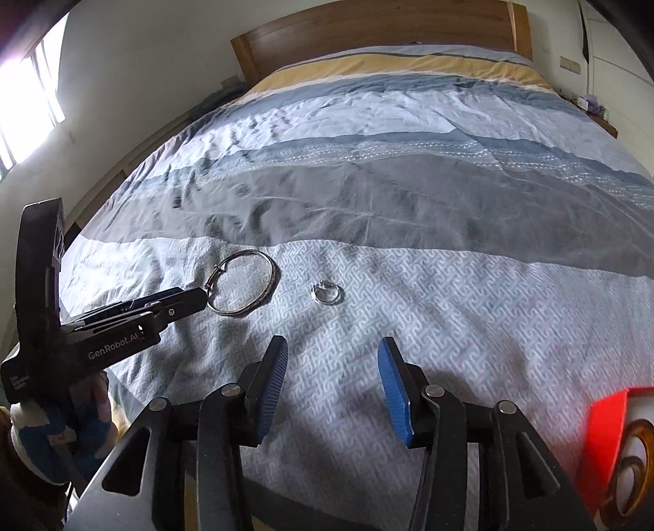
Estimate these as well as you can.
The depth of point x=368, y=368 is 5.3 inches.
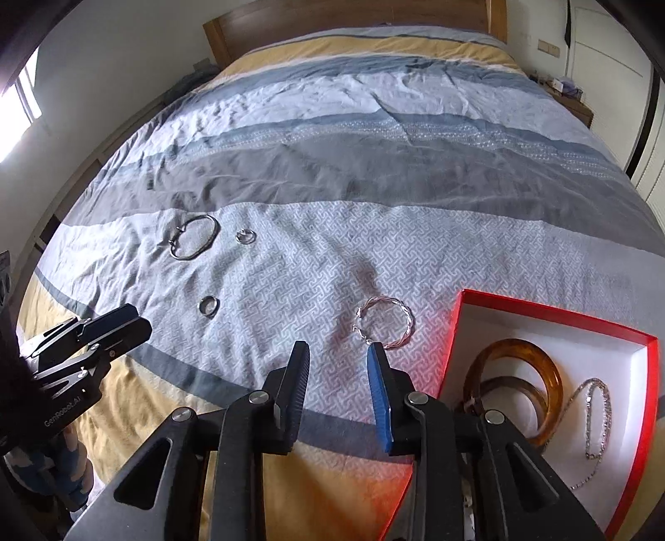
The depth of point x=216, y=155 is 14.6 inches.
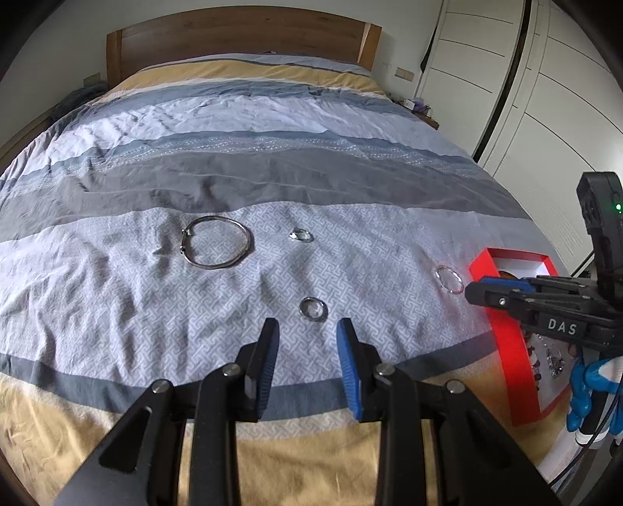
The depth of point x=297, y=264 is 8.3 inches.
